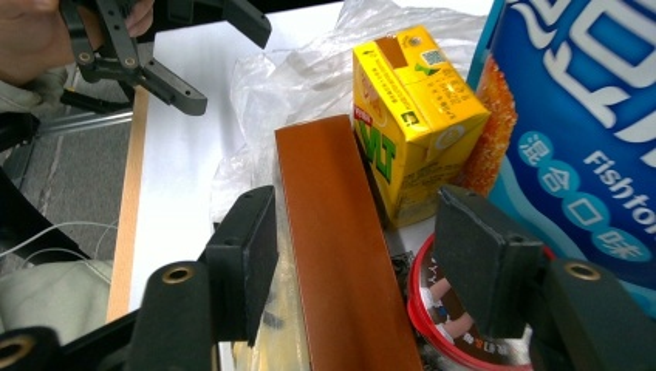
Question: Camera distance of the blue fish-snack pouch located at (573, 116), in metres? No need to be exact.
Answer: 0.12 m

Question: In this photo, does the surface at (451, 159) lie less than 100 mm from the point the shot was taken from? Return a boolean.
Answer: false

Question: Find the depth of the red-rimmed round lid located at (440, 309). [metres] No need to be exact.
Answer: 0.14 m

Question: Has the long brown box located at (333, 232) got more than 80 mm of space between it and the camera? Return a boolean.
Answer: true

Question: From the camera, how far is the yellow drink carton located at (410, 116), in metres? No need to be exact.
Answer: 0.15 m

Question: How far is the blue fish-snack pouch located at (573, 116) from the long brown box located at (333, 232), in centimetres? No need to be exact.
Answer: 11 cm

